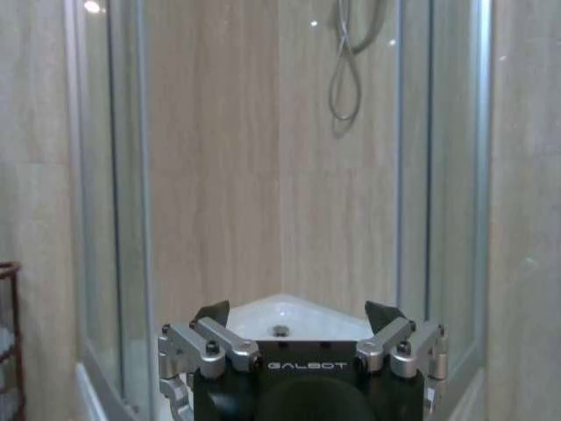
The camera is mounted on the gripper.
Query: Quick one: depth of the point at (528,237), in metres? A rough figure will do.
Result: 0.64 metres from the camera.
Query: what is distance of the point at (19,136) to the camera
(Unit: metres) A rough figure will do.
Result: Depth: 0.79 metres.
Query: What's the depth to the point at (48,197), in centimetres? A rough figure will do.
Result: It's about 82 centimetres away.
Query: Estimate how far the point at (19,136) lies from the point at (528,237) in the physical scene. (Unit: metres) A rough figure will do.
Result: Approximately 1.32 metres.
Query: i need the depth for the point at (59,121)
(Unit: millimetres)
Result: Depth: 819 millimetres.
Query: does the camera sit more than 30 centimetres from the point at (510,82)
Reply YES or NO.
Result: YES
